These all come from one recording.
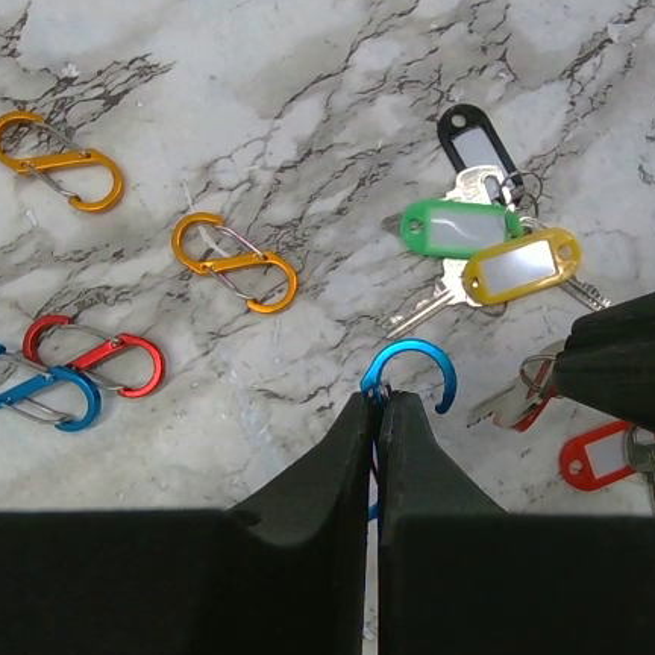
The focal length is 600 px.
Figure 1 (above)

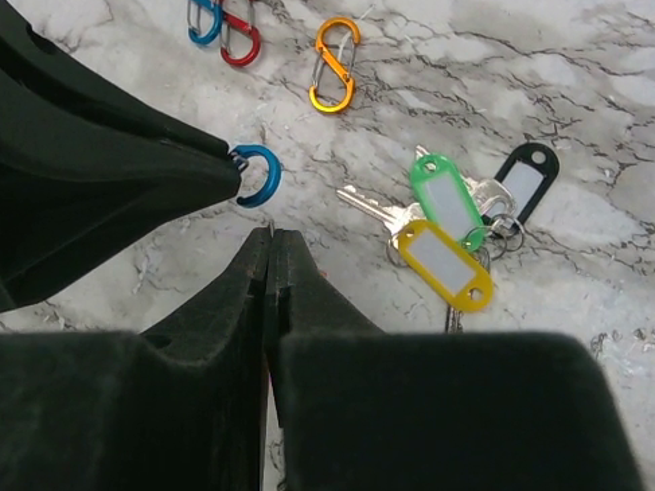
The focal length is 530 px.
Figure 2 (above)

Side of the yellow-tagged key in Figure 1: right.
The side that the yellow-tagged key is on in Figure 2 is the right.
